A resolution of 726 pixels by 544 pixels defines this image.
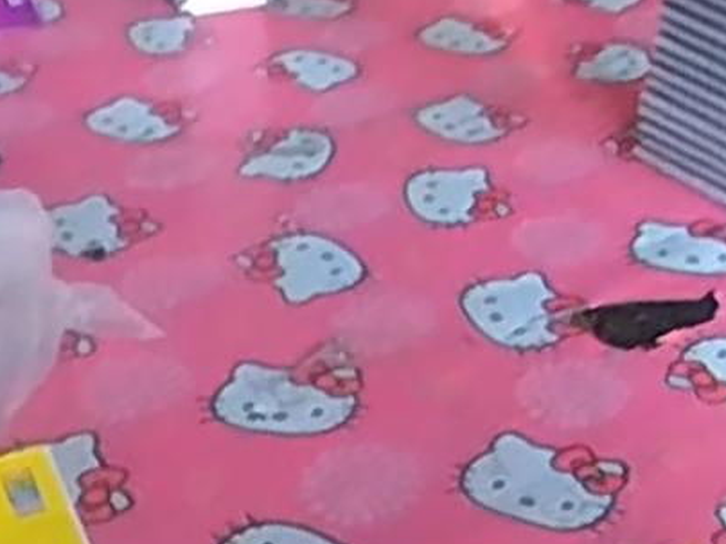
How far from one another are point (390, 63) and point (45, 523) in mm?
776

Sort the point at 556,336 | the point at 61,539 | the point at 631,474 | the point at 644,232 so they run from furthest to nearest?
the point at 644,232 > the point at 556,336 > the point at 631,474 > the point at 61,539

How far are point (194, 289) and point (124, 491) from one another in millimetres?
195

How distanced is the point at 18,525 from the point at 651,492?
0.359 m

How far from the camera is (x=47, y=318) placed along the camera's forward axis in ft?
2.565

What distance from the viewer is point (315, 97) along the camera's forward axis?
3.842 ft

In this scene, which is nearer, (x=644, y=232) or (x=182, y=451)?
(x=182, y=451)

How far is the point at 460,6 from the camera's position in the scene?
4.359 feet

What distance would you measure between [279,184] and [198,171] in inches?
2.52

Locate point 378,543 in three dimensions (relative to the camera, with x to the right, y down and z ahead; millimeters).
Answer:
(8, 139, 703)

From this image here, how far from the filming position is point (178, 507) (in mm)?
729

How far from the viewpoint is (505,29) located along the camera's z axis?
4.200 feet

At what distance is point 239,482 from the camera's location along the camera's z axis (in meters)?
0.747

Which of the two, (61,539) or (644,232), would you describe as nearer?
(61,539)

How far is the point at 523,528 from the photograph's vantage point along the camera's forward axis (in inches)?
27.92

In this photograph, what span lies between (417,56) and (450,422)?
534mm

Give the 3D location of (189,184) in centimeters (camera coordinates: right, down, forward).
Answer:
(-12.9, -6.5, 103.5)

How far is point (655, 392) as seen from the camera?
31.98 inches

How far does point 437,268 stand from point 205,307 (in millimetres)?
160

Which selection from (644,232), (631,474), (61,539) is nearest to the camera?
(61,539)

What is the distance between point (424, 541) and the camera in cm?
70.3

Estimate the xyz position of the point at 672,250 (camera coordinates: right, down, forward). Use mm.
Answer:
(213, -14, 954)

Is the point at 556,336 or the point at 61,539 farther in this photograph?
the point at 556,336
